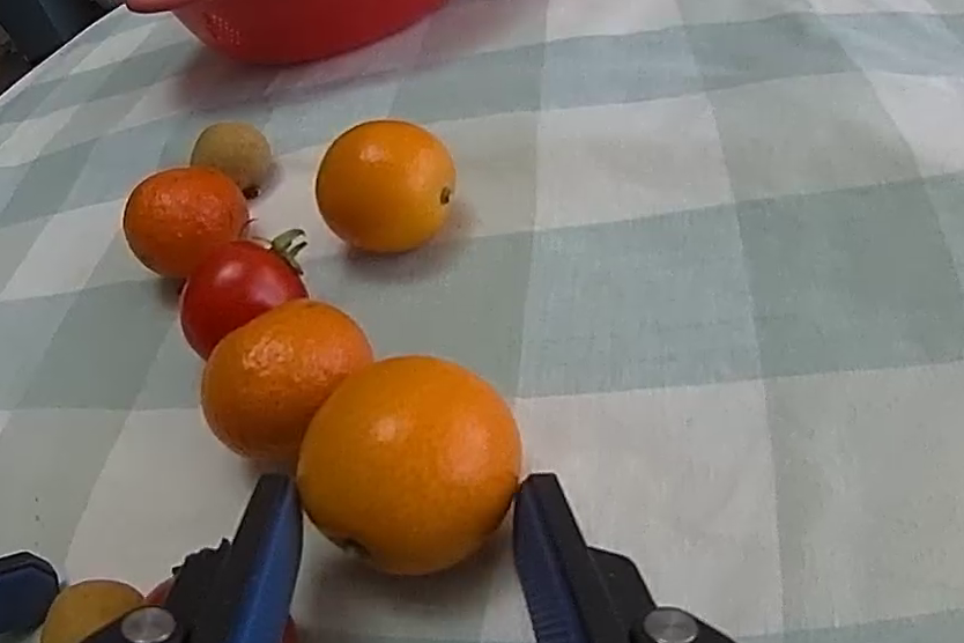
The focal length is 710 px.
nearest to cam (the glossy round orange near (412, 459)|the tomato near (238, 281)): the glossy round orange
width across the glossy round orange near (412, 459): 37 millimeters
